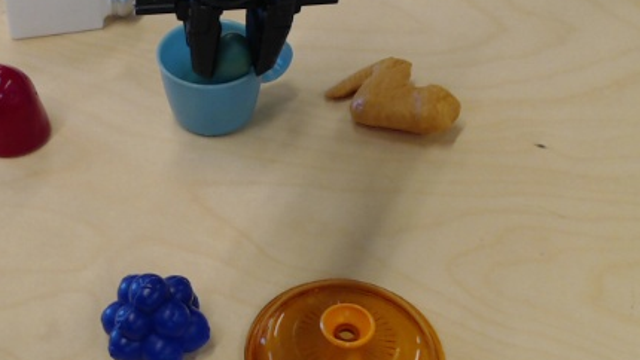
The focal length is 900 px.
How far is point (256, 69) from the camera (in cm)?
46.7
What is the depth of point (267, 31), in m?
0.443
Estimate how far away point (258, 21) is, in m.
0.455
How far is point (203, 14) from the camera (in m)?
0.426
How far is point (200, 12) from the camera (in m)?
0.425
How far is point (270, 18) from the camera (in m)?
0.436
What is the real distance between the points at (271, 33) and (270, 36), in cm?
0.2
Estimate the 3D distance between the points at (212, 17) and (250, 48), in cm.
5.1
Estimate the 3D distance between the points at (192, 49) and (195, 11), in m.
0.026
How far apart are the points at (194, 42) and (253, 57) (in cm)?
4.3
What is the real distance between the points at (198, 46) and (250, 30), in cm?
4.1
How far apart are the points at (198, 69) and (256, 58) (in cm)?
3.2
